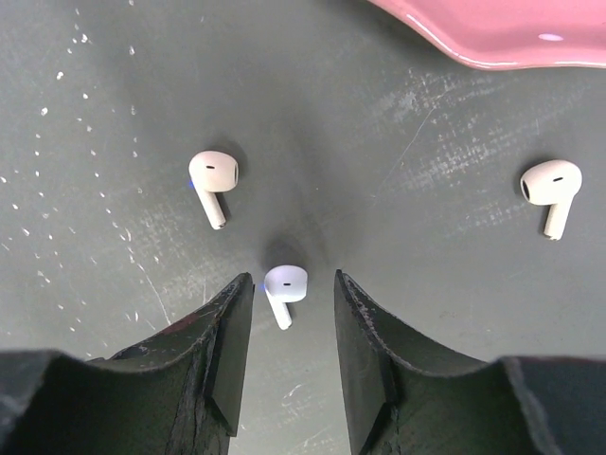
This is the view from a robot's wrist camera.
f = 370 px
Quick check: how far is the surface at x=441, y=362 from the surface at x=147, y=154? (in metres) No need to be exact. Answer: 0.13 metres
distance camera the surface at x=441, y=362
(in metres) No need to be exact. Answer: 0.07 metres
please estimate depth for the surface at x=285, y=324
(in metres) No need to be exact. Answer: 0.16 metres
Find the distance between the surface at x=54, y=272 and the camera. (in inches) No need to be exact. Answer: 7 inches
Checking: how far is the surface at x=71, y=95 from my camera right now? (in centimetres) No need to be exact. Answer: 14 centimetres
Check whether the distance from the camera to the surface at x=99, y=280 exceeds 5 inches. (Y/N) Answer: Y
